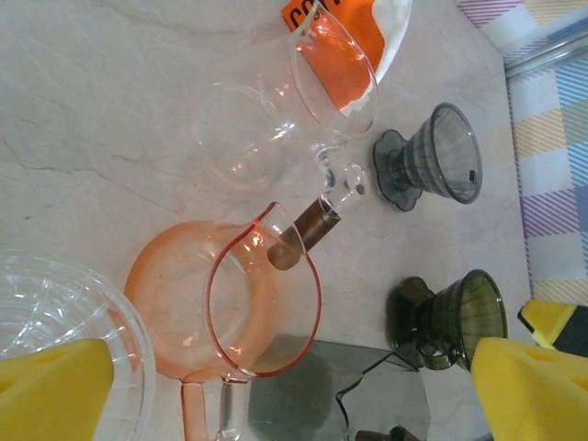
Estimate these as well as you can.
- The smoky grey cup at (x=424, y=161) is how far from the camera, in millimetres? A rough figure will do. Answer in JSON.
- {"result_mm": 350}
- Find the distance between the spot at (x=432, y=23) and the camera. Use millimetres. A rough figure will do. Answer in JSON.
- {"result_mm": 574}
- Give the depth of the spot at (x=567, y=214) relative to the camera. Use millimetres. A rough figure will do. Answer in JSON.
- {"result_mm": 694}
- Taking depth into account, what's the distance between the spot at (x=567, y=214) and the smoky grey cup at (x=424, y=161), in millimetres? A rough figure will do. Answer in JSON.
- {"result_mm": 537}
- Is the spot at (x=469, y=162) set back farther from the camera than the spot at (x=32, y=171)? Answer in JSON.
- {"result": true}
